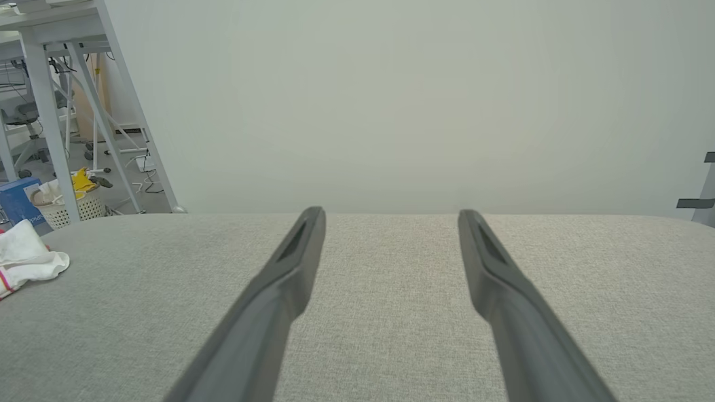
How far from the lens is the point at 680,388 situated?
21.6 cm

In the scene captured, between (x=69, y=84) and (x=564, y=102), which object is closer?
(x=564, y=102)

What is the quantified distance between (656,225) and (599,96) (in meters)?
0.244

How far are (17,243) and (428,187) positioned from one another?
66.1 centimetres

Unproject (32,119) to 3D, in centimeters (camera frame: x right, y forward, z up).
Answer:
(-223.3, 232.3, 55.7)

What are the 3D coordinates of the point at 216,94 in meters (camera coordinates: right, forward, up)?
(-0.303, 0.731, 0.232)

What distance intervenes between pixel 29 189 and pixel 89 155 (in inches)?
42.29

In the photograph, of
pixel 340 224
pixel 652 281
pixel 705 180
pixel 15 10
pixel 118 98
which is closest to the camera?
pixel 652 281

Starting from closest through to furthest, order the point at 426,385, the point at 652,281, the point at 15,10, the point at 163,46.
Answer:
the point at 426,385 → the point at 652,281 → the point at 163,46 → the point at 15,10

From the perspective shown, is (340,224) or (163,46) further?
(163,46)

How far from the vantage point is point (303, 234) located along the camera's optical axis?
0.099 metres

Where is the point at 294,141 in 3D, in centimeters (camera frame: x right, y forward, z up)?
(-13.7, 73.5, 13.0)

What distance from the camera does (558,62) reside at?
524mm

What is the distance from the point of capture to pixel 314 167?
75.2 cm

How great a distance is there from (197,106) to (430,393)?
2.462ft

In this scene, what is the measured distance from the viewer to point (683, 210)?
58.0 cm

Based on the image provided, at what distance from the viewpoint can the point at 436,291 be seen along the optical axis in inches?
13.05

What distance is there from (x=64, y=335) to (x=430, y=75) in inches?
23.99

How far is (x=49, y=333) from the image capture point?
35.0cm

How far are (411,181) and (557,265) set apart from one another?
386 millimetres

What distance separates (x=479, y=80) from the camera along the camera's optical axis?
572mm

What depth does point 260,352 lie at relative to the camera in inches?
2.77

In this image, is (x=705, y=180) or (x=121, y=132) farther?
(x=121, y=132)
